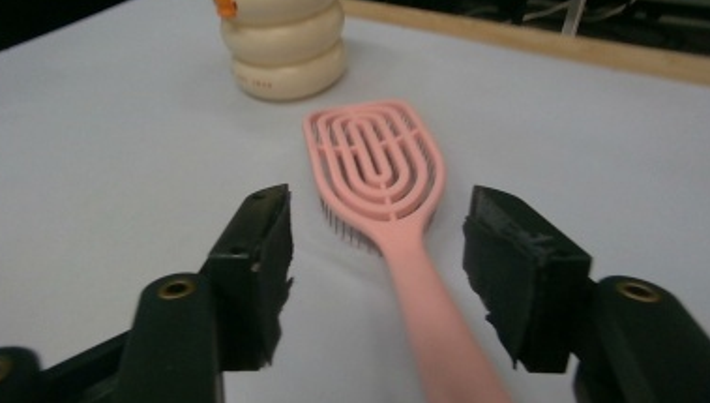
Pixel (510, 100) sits 32.3 centimetres from the camera.
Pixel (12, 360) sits 5.5 centimetres from the camera.
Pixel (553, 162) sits 26.9 centimetres from the camera.
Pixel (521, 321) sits 7.6 centimetres from the camera.
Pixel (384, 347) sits 18.7 centimetres from the camera.
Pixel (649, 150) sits 27.1 centimetres from the camera.
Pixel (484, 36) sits 44.8 centimetres from the camera.
